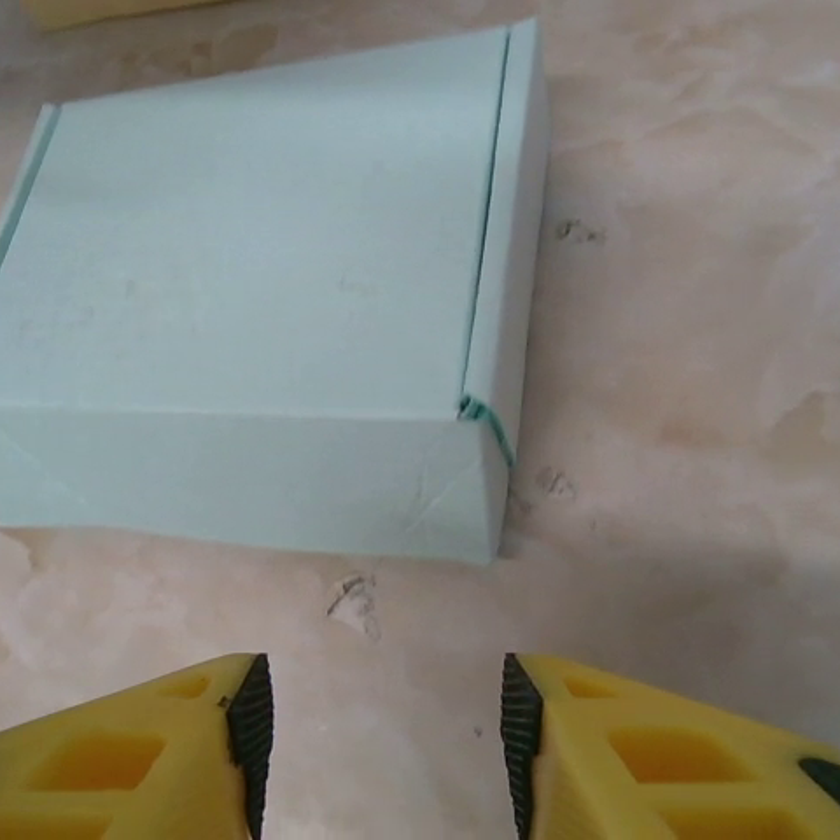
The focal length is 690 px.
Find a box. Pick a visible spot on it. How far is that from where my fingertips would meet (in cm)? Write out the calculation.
Where the fingertips would meet: at (388, 687), depth: about 9.3 cm
Box: at (245, 324), depth: about 15.8 cm
Ahead = object depth - fingertip depth = 15.8 - 9.3 = 6.5 cm
Right of the fingertips: about -3.2 cm
Down from the fingertips: about -5.9 cm
Distance = sqrt(ahead^2 + right^2 + down^2) = sqrt(6.5^2 + (-3.2)^2 + (-5.9)^2) = 9.3 cm
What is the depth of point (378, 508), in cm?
15.9
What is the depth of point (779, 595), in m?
0.140
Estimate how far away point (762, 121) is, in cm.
18.0
